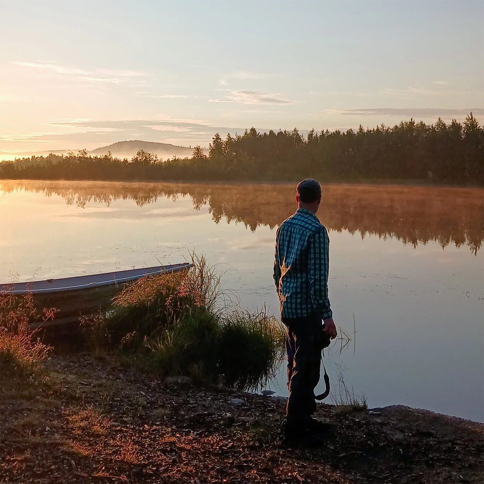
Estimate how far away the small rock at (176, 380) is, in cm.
685.5
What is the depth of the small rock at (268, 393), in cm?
709.0
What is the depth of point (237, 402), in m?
6.160
